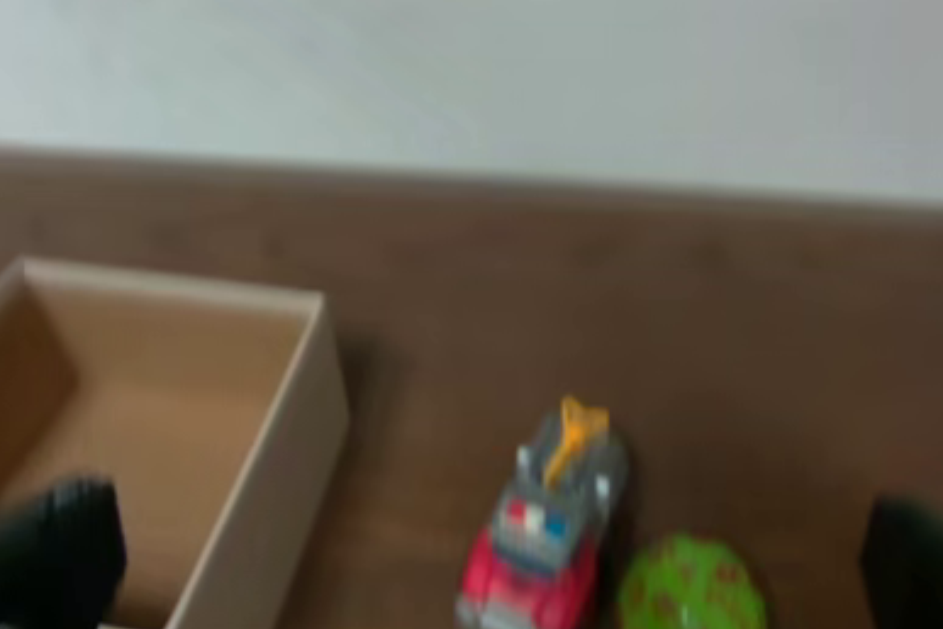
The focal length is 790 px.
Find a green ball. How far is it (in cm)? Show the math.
Pixel: (695, 613)
Edge pixels: (620, 616), (766, 616)
Size in the image = 766 − 620 = 146 px
Physical size ≈ 6.1 cm
Distance from the camera = focal length × physical size / size in the image = 790 × 6.1 / 146 = 33.0 cm
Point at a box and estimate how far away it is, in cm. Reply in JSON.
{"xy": [147, 379], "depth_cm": 49.4}
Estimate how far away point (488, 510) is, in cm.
42.8
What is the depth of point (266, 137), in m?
0.680
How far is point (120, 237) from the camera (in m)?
0.613
